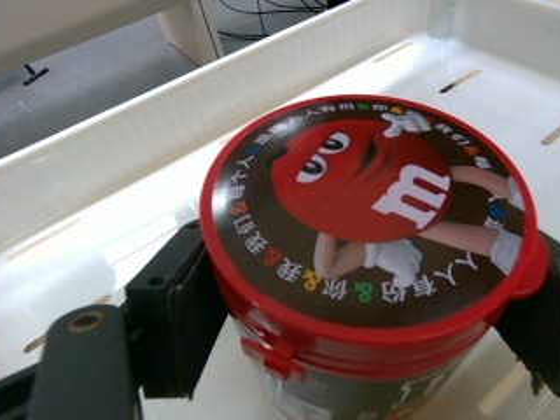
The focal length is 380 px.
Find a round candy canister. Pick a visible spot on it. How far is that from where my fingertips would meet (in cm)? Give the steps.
Where the fingertips would meet: at (354, 235), depth ≈ 11.4 cm
Round candy canister: at (377, 247), depth ≈ 6.8 cm
Ahead = object depth - fingertip depth = 6.8 - 11.4 = -4.6 cm
Right of the fingertips ≈ 0.0 cm
Down from the fingertips ≈ -0.1 cm
Total distance = √(ahead² + right² + down²) = √((-4.6)² + 0.0² + (-0.1)²) = 4.6 cm
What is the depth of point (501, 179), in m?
0.079
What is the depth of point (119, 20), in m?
1.203
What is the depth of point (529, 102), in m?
0.209
